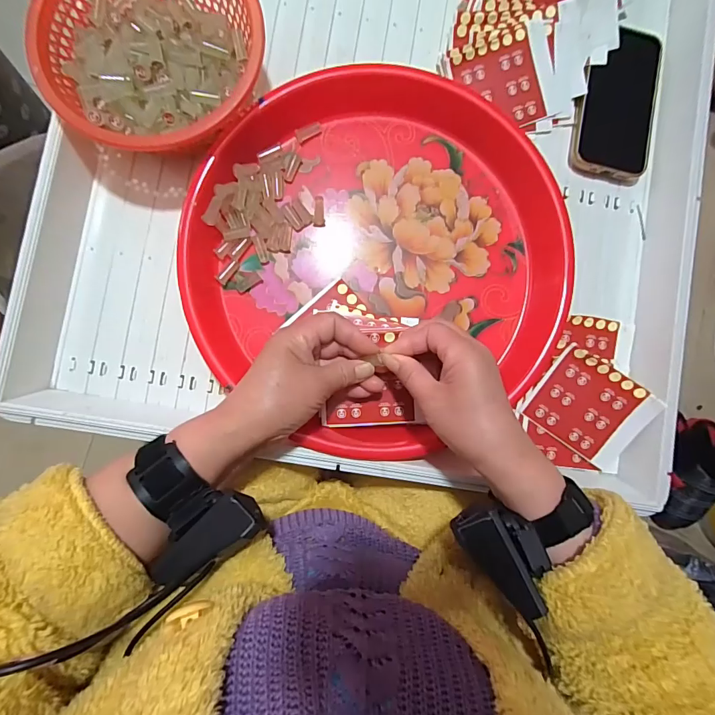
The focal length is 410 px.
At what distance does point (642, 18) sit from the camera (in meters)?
0.430

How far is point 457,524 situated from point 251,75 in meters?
0.365

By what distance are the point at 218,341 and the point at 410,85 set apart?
29.1 centimetres

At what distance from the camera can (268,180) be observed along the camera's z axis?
0.371 metres

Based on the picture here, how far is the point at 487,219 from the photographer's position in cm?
38.9

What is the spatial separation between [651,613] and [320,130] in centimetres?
44.1

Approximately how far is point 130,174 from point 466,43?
0.337 metres

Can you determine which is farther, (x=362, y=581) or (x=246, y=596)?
(x=362, y=581)

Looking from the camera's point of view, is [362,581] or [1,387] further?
[1,387]

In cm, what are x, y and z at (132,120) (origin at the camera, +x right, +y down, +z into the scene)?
(-17.7, -18.7, 32.2)

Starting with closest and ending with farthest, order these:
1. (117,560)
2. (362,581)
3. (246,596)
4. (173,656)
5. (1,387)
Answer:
(173,656)
(246,596)
(117,560)
(362,581)
(1,387)

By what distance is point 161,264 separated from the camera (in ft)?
1.247

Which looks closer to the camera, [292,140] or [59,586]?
[59,586]

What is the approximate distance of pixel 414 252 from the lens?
0.384m

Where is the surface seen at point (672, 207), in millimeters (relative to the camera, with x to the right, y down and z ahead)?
(299, -142, 388)

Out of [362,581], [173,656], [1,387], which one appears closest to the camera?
[173,656]

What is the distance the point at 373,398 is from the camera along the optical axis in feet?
1.178

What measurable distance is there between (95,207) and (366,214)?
25.3 centimetres

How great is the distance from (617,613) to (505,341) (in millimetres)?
220

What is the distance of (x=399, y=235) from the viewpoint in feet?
1.256

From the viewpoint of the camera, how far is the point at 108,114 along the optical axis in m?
0.322

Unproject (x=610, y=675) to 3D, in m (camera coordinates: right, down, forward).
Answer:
(0.153, 0.192, 0.247)

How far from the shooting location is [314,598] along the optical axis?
0.229 meters
